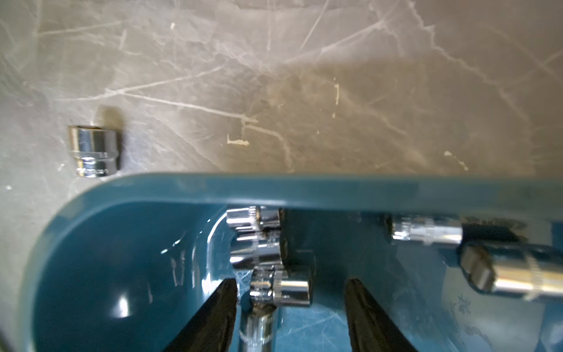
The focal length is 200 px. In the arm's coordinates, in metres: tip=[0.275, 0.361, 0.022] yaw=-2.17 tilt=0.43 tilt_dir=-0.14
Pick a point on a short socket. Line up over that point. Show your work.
Short socket: pixel (281, 292)
Going straight down, the gripper lands at: (286, 289)
Offset right in the picture ≈ -0.001 m
Offset up in the picture ≈ 0.002 m
Picture right, in the arm's axes = (cos(yaw), sin(yaw)) = (cos(-2.17), sin(-2.17)) = (-0.564, -0.826)
Picture up, in the arm's axes = (-sin(yaw), cos(yaw)) = (0.826, -0.564)
Move = offset right × picture right + offset up × picture up = -0.001 × (-0.564, -0.826) + 0.002 × (0.826, -0.564) = (0.002, 0.000) m
Target = tip + move = (0.275, 0.361) + (0.002, 0.000) = (0.277, 0.361) m
Length of the move = √(0.002² + 0.000²) = 0.002 m
Lined up before moving (within 0.02 m)? 0.002 < 0.02, so yes
